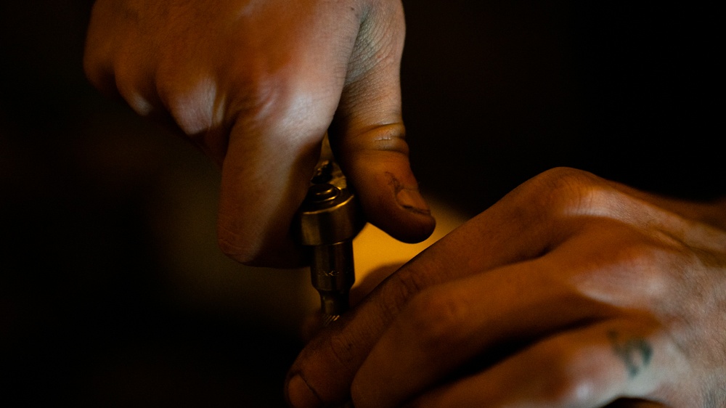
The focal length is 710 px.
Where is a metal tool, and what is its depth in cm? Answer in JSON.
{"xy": [329, 237], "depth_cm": 26.8}
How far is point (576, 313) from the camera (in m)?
0.22
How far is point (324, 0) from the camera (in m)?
0.26
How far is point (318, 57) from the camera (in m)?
0.26
